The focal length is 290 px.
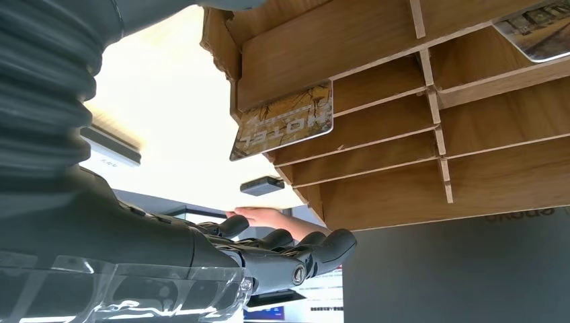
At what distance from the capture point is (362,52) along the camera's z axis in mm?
140

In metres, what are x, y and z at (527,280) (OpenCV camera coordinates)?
(0.201, 0.096, 0.237)

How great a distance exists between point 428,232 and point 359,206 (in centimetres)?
10.7

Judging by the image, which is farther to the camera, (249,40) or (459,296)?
(459,296)

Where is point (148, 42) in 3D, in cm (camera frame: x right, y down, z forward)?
(-10.4, -9.4, 22.1)

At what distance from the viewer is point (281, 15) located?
172mm

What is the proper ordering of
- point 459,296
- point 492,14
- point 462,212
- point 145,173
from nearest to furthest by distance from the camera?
1. point 492,14
2. point 462,212
3. point 459,296
4. point 145,173

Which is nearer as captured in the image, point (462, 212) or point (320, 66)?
point (320, 66)

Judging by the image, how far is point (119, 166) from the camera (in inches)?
14.45

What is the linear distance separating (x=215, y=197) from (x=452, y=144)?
52.0cm

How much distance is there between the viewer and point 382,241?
0.32m

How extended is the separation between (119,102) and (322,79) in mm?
233

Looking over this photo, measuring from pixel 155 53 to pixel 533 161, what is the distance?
29.0cm

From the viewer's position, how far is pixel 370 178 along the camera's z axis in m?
0.24

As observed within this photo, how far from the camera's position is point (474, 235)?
270 millimetres

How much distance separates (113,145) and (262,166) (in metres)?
0.21

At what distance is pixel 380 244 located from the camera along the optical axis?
0.32m

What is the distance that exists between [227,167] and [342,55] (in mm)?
349

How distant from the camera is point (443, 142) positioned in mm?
167

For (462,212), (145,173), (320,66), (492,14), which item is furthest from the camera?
(145,173)

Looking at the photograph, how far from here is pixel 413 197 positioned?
0.731 feet

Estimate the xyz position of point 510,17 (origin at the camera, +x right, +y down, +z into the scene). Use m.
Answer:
(0.092, -0.060, 0.116)

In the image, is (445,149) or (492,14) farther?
(445,149)
